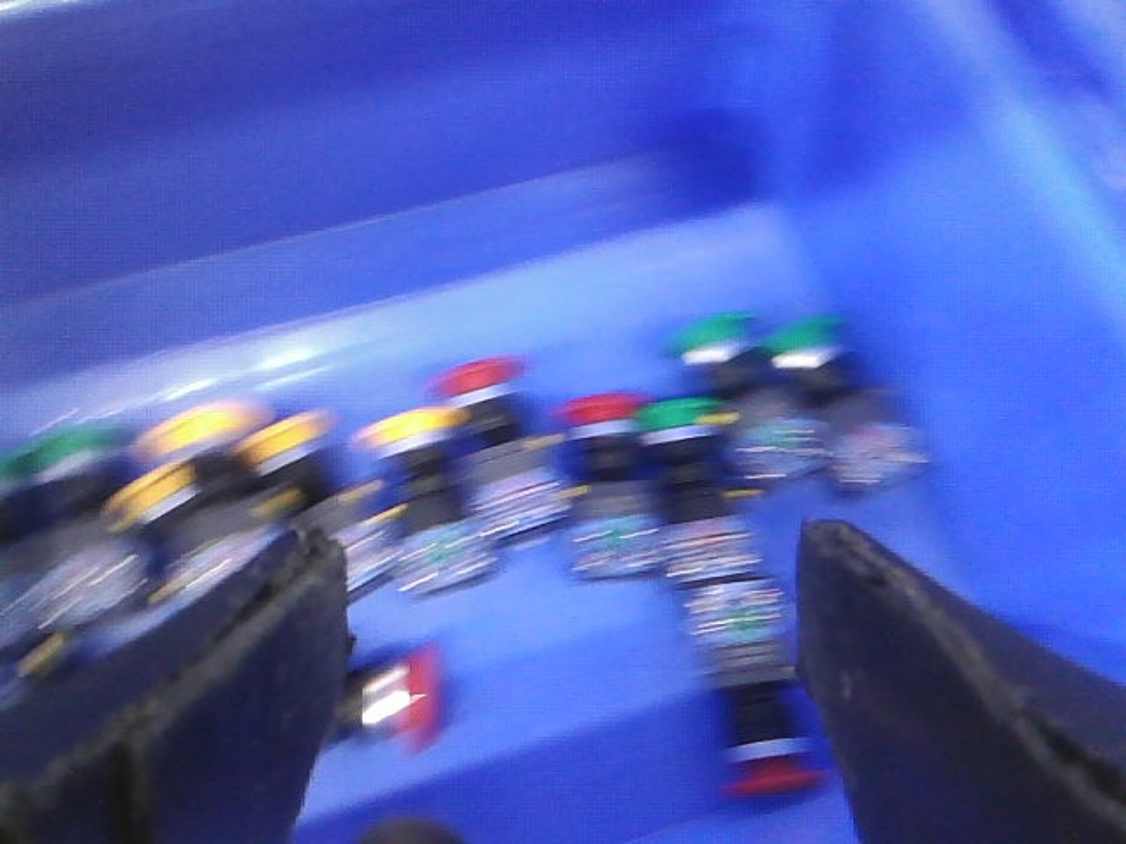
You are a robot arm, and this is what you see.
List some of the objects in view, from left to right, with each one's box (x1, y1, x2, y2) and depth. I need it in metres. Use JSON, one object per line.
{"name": "blue plastic bin", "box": [0, 0, 1126, 844], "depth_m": 0.402}
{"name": "green-capped black battery", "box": [672, 311, 827, 487], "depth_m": 0.365}
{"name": "green-capped black battery", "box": [764, 316, 927, 492], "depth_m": 0.365}

